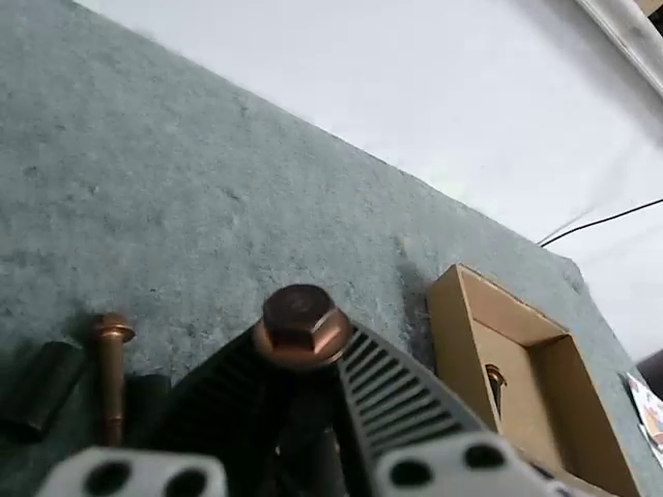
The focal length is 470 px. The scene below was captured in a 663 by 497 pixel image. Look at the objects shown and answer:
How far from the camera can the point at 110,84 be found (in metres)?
0.307

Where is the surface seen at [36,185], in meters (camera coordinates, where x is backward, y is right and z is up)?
(-0.226, -0.142, 0.030)

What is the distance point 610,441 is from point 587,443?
0.018 m

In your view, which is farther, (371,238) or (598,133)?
(598,133)

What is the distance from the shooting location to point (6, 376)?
0.168 metres

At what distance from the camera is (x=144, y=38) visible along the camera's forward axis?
0.368 metres

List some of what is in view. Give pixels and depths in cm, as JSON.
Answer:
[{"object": "copper bolt", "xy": [303, 326], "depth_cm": 10.7}, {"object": "floor bolt", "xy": [110, 374], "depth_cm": 18.9}, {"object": "spare sleeve", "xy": [41, 388], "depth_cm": 16.2}]

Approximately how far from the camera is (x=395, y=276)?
0.371 metres

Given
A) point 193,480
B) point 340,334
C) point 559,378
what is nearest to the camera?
point 193,480

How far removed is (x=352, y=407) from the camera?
9.3 centimetres

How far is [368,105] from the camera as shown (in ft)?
1.534

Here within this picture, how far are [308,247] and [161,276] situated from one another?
0.114 metres

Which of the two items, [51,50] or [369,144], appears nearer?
[51,50]

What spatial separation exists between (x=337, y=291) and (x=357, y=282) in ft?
0.086

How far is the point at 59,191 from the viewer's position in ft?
0.760

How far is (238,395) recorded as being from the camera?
9.6cm

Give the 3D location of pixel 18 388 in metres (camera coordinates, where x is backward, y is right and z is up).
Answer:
(-0.159, -0.107, -0.048)

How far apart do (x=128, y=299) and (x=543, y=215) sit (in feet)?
1.851
